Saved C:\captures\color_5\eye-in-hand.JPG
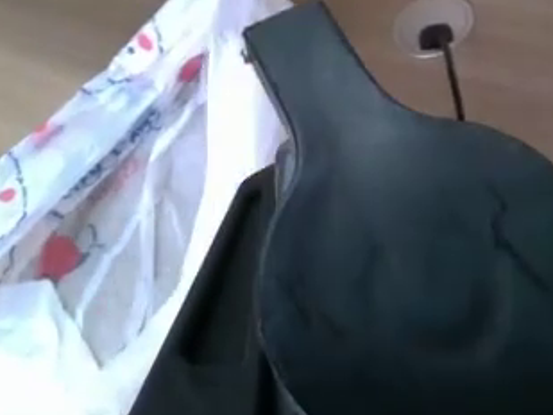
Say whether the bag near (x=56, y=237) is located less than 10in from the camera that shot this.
No
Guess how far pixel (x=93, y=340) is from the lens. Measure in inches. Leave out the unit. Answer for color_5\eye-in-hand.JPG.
15.8
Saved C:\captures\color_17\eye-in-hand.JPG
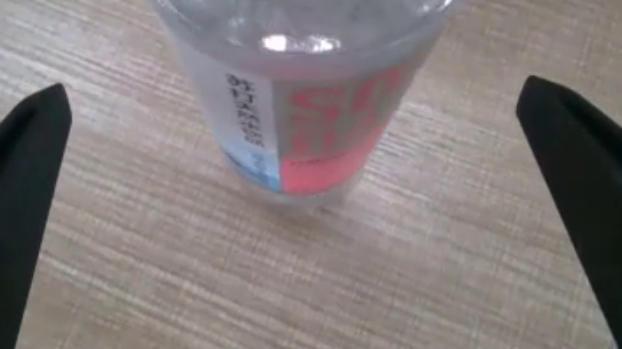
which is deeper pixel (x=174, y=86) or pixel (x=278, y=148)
pixel (x=174, y=86)
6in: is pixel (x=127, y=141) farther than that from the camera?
Yes
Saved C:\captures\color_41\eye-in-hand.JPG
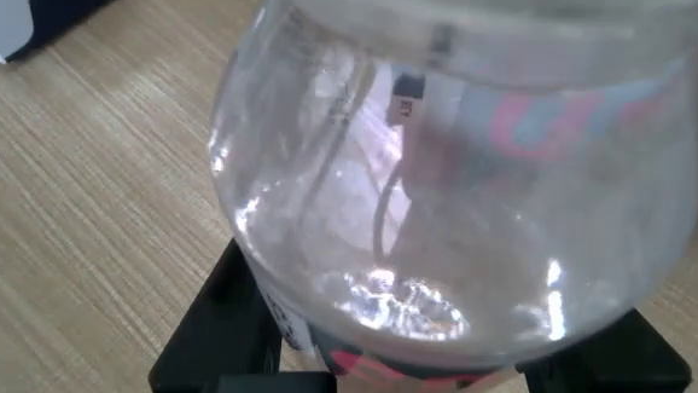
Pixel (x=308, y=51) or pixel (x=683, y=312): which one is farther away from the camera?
pixel (x=308, y=51)
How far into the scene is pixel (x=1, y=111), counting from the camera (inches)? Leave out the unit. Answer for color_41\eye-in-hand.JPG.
9.7
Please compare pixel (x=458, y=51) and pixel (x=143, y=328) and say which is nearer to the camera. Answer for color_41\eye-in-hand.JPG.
pixel (x=143, y=328)
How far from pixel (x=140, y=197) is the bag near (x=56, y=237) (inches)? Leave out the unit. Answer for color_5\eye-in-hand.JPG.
2.8
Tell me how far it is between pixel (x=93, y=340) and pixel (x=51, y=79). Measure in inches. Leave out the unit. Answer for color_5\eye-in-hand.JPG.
11.2
